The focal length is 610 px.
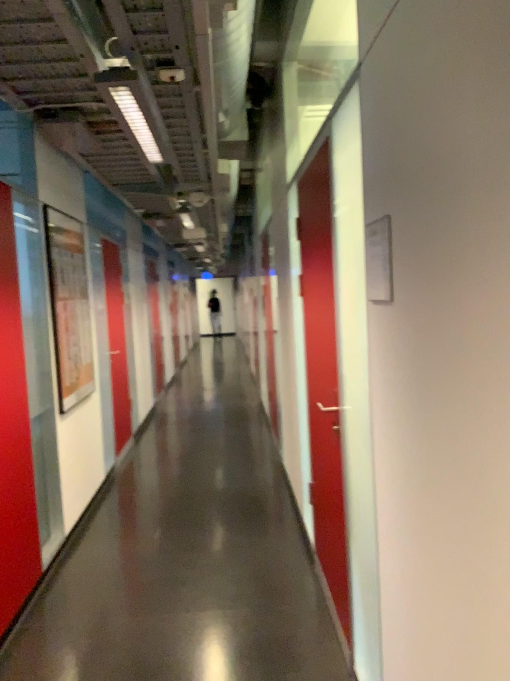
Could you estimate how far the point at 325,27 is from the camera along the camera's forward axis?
3698 mm

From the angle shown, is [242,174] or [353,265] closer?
[353,265]

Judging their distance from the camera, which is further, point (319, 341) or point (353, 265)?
point (319, 341)

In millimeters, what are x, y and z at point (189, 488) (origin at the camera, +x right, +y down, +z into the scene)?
(-519, 1170, 4831)

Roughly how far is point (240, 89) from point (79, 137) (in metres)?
0.81

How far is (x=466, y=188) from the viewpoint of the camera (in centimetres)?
101

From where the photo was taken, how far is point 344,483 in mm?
2140

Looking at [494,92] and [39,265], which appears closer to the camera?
[494,92]

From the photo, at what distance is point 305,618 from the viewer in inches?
113

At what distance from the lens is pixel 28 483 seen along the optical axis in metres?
2.91

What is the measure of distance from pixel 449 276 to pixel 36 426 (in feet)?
9.91

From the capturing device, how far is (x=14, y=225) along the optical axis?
3.09 m

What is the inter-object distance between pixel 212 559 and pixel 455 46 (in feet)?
10.3

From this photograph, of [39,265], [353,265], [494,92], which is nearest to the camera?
[494,92]

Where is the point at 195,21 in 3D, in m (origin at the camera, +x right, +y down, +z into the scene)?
(-0.19, -0.99, 1.89)

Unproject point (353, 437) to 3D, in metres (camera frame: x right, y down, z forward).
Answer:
(0.33, 0.32, 2.02)

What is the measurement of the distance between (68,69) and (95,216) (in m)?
2.87

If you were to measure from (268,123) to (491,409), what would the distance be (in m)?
3.36

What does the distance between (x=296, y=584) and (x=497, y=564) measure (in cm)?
242

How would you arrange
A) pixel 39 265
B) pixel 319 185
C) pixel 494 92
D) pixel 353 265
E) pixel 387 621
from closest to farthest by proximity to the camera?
pixel 494 92, pixel 387 621, pixel 353 265, pixel 319 185, pixel 39 265

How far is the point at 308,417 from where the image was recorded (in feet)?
10.5

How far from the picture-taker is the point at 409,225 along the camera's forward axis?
4.40ft

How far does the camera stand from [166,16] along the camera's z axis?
6.05 ft
